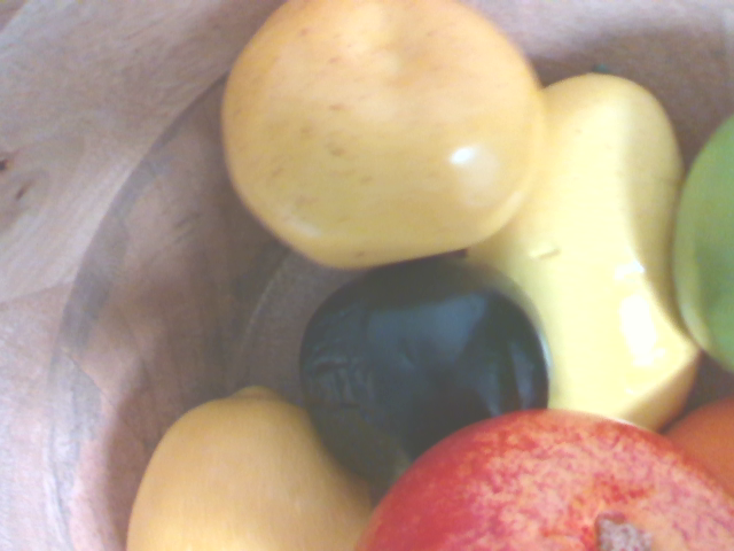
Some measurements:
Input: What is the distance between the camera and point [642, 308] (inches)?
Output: approx. 7 in
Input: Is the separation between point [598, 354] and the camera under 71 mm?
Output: nope
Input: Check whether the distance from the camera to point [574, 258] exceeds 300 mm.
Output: nope
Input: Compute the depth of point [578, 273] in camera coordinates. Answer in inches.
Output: approx. 7 in
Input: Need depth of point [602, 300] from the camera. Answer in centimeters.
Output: approx. 18 cm
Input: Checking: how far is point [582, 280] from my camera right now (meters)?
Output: approx. 0.18 m
